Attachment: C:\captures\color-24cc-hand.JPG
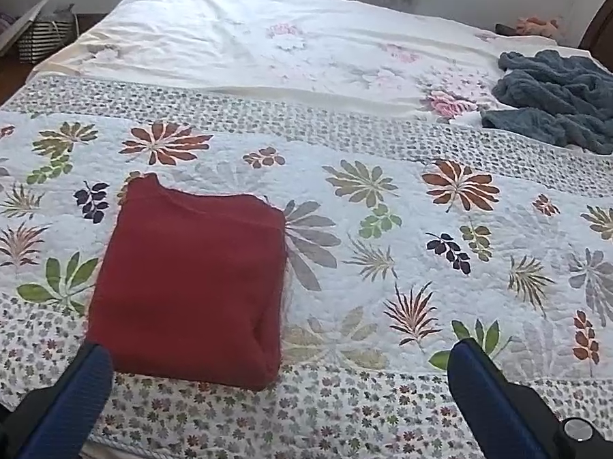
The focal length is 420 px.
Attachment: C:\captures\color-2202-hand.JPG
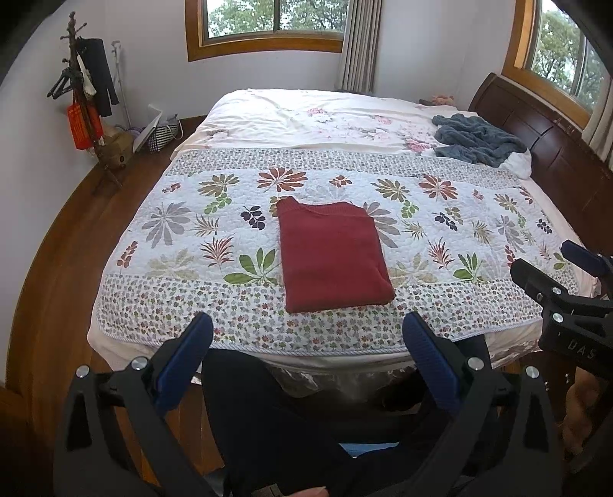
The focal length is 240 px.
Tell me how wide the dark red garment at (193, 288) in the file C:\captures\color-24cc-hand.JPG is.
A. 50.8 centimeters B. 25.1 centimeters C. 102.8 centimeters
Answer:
B
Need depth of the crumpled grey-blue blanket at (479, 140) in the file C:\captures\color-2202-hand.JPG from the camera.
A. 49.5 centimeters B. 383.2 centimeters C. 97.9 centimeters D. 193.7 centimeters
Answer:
C
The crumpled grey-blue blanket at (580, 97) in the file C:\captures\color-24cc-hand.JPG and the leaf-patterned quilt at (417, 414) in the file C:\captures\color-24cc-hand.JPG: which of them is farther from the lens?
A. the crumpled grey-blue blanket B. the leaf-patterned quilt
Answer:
A
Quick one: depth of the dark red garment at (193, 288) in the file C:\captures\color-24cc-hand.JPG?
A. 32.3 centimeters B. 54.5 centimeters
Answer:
B
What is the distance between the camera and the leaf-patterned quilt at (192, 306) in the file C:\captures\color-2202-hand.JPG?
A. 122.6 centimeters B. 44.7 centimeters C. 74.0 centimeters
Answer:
B
